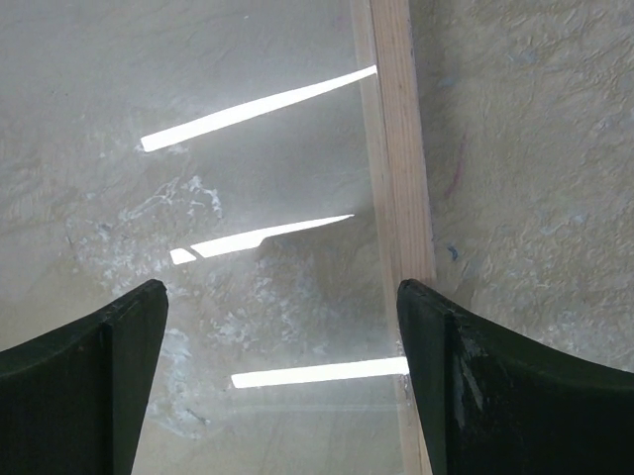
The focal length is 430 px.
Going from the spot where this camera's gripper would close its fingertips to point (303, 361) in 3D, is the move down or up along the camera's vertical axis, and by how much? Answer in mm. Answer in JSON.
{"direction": "down", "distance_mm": 38}

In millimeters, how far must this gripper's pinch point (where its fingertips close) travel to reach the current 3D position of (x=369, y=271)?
46

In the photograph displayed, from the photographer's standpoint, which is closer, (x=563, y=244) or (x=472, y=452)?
(x=472, y=452)

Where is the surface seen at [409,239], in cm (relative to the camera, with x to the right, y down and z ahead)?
(3.4, 0.1, 16.5)

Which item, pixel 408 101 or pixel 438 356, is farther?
pixel 408 101

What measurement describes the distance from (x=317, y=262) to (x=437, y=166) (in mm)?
61

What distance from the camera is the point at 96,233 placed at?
0.21 m

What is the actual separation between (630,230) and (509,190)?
0.136ft

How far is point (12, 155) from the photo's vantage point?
0.21 m

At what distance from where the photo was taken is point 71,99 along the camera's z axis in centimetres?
19.9

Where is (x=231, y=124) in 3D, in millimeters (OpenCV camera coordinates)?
(-37, -48, 182)

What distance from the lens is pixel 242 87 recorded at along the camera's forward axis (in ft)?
0.59

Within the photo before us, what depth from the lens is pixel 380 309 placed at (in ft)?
0.59

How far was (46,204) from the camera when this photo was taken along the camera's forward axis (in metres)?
0.21

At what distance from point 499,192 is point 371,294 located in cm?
6.2

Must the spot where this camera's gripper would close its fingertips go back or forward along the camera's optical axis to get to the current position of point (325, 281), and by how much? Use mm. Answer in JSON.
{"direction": "forward", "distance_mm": 35}

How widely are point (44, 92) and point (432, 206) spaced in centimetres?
19.0

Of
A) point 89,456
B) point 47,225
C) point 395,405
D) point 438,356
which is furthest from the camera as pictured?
point 47,225

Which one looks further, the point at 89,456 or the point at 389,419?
the point at 389,419

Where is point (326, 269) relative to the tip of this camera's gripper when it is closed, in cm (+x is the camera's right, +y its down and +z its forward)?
(1.6, -0.4, 3.4)

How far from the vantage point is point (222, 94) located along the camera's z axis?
18.1cm

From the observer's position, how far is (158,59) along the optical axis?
0.18 metres

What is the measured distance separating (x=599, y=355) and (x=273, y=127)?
0.15 m

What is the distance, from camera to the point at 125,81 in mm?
191

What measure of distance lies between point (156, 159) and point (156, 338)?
93 millimetres

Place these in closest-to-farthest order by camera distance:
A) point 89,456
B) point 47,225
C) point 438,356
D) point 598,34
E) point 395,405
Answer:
1. point 89,456
2. point 438,356
3. point 598,34
4. point 395,405
5. point 47,225

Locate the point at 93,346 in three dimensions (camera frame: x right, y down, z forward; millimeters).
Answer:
(-49, 24, 89)
